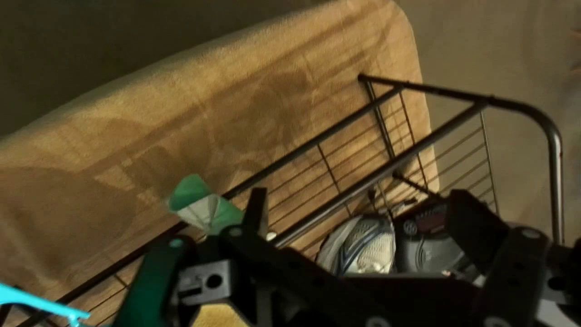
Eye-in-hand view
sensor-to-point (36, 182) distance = 556 millimetres
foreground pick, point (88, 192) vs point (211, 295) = Point (211, 295)
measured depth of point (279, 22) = 626 millimetres
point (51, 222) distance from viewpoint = 591 millimetres
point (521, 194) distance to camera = 2232 millimetres
